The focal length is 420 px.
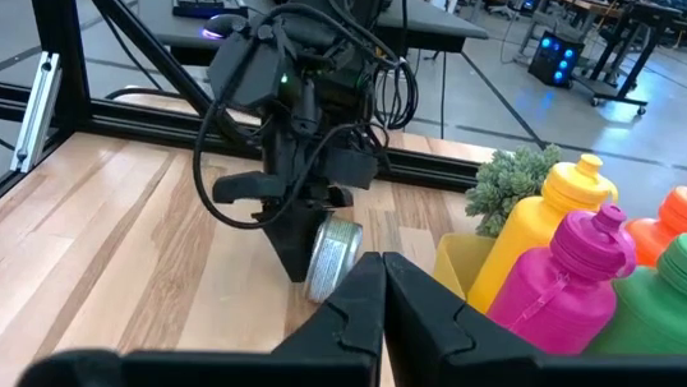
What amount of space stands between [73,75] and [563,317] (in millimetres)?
611

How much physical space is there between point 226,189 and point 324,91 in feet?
0.794

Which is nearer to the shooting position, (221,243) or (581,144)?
(221,243)

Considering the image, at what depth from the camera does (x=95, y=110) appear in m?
0.598

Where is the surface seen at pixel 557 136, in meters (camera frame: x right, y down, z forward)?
(1.708, -0.459, 3.314)

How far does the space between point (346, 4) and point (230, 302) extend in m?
0.307

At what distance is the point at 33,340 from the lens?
1.067 feet

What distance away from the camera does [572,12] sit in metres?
4.710

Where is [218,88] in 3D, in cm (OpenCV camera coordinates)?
(-9.9, -8.3, 32.9)

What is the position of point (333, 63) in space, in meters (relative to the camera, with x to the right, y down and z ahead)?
(-0.009, -0.118, 0.379)

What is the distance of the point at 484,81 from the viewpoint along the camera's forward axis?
4131mm

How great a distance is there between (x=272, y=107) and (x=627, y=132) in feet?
14.009

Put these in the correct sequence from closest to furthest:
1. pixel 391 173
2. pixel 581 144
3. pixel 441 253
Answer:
pixel 441 253, pixel 391 173, pixel 581 144

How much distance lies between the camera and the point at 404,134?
75.8cm

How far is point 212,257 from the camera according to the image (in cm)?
43.6

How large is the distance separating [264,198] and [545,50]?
16.053 feet

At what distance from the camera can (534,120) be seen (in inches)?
138.24

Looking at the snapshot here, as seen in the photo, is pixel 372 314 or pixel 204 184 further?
pixel 204 184

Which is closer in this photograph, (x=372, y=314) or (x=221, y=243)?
(x=372, y=314)

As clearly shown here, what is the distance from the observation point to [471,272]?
441mm

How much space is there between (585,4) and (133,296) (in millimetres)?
5221

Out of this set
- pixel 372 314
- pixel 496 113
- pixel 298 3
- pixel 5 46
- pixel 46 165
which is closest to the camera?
pixel 372 314

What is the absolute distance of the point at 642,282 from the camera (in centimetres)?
31.1
